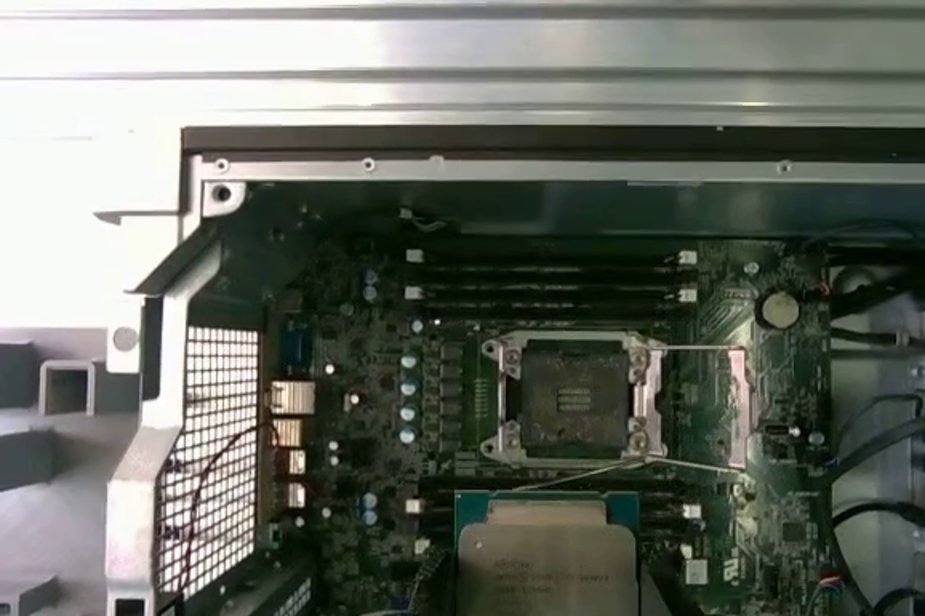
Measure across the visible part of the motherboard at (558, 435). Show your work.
Real span ≈ 29.9 cm
Opposite edges: (278, 425), (831, 446)
Span in pixels = √((831 − 278)² + (446 − 425)²) = 553 px
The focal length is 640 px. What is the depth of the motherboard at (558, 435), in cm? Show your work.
Distance from the camera = focal length × real span / span in pixels = 640 × 29.9 / 553 = 34.6 cm
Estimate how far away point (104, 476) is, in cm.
37.5
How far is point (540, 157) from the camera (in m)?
0.21
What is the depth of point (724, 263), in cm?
35.6
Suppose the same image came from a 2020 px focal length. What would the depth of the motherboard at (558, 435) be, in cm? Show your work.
Distance from the camera = focal length × real span / span in pixels = 2020 × 29.9 / 553 = 109.2 cm
